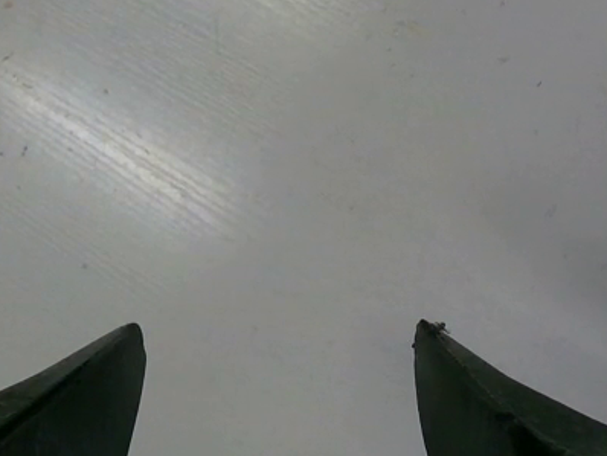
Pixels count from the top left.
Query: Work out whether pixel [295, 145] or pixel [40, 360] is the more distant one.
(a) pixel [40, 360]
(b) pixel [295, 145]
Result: a
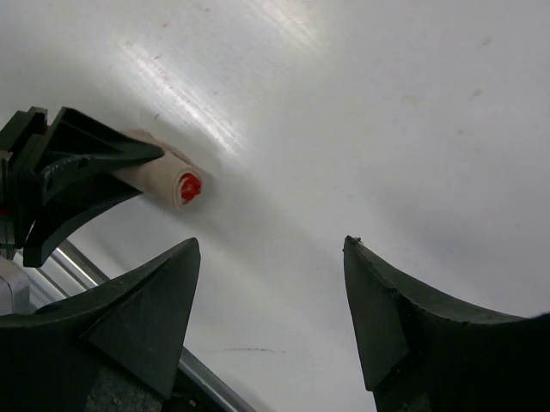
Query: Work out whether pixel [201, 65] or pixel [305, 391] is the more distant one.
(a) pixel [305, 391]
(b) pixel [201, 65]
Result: a
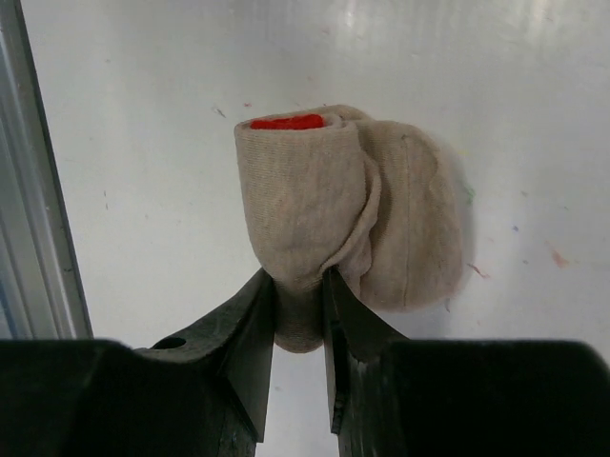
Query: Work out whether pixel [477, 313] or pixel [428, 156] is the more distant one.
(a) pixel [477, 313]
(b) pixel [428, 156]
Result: a
